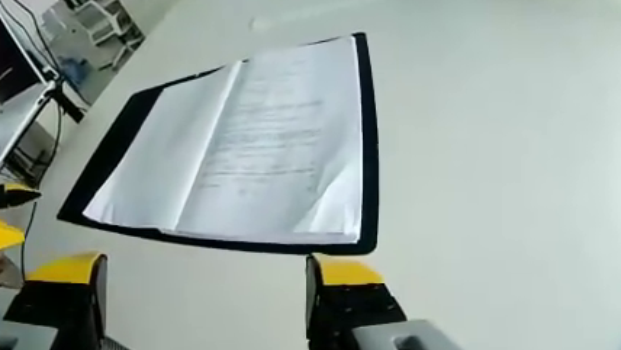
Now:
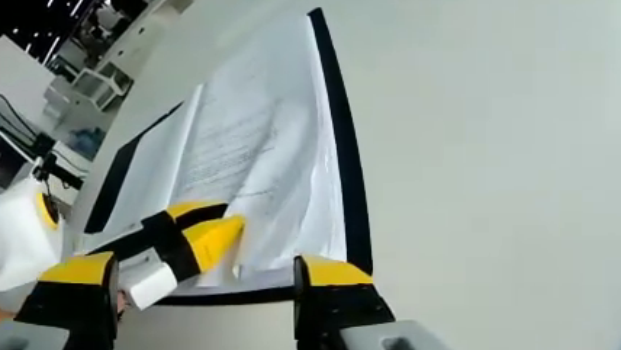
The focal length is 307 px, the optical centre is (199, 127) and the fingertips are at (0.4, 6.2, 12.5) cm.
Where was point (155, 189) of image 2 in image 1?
[187, 141]
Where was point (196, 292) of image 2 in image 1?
[217, 237]
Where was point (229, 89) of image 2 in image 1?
[272, 75]
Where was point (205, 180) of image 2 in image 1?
[242, 145]
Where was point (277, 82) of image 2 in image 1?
[322, 85]
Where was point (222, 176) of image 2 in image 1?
[259, 145]
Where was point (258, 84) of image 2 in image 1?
[303, 81]
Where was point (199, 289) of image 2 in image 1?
[221, 235]
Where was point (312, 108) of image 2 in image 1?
[350, 117]
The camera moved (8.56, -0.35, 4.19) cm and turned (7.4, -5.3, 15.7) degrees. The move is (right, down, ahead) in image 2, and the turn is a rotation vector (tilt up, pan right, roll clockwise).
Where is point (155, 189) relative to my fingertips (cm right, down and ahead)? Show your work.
Match in image 1: (187, 141)
Lens distortion: small
Corrected for the turn = (187, 141) rotated by (-7.4, 5.3, -15.7) degrees = (225, 180)
Shift in x = 225 - 155 = 70 px
Pixels from centre = 225 - 199 = 26 px
Depth = (focal length * move right - pixels from centre * move ahead) / shift = (307 * 8.56 - 26 * 4.19) / 70 = (2627.92 - 108.94) / 70 = 2518.98 / 70 = 36.0 cm
Right of the camera: about -5.2 cm
Down from the camera: about 7.5 cm
From the fingertips = (right, down, depth) - fingertips = (-5.2, 7.5, 36.0) - (0.4, 6.2, 12.5) = (-5.6, 1.3, 23.5) cm
Would closing now pinch that exact spot? no
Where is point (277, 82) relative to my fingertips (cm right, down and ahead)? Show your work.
Match in image 1: (322, 85)
Lens distortion: too large to triangulate
Estimated depth: about 30.0 cm
Right of the camera: about 7.9 cm
Down from the camera: about -4.5 cm
From the fingertips = (right, down, depth) - fingertips = (7.9, -4.5, 30.0) - (0.4, 6.2, 12.5) = (7.5, -10.7, 17.5) cm
Would closing now pinch that exact spot? no
